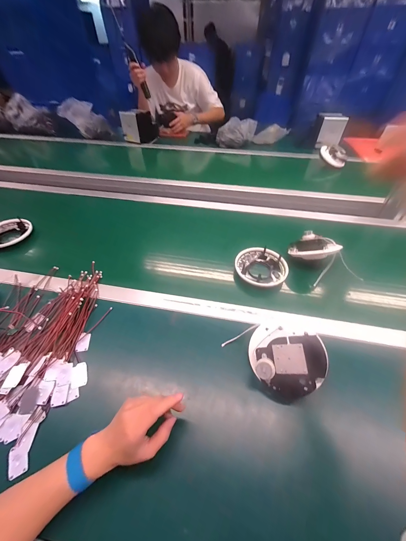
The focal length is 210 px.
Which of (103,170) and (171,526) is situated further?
(103,170)

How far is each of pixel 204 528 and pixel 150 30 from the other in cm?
170.9

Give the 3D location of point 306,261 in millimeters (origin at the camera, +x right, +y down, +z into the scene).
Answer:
(306, -26, 621)

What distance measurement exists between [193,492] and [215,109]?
65.36 inches

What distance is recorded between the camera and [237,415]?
14.02 inches

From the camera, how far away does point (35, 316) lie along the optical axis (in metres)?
0.464

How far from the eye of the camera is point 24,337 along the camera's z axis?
430mm

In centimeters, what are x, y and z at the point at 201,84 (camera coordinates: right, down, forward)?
(-0.7, -113.4, 128.6)

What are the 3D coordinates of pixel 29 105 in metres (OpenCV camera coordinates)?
(-1.139, -1.079, 1.383)

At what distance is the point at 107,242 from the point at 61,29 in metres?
1.487

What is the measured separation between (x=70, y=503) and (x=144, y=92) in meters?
1.514

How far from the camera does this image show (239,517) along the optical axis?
28.0cm

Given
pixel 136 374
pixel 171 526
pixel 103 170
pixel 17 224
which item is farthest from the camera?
pixel 103 170

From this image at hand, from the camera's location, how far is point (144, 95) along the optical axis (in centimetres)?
114.8

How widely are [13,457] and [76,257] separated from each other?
2.297ft

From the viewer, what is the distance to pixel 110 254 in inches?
35.86

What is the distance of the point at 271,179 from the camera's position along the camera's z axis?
3.908 feet

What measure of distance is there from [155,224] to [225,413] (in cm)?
78.3

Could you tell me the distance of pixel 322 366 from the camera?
0.330 m

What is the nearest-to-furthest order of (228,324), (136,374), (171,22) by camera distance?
(136,374), (228,324), (171,22)

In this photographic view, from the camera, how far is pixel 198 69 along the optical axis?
48.64 inches

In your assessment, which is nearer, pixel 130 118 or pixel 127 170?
pixel 130 118

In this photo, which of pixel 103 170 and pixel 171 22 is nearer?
pixel 171 22
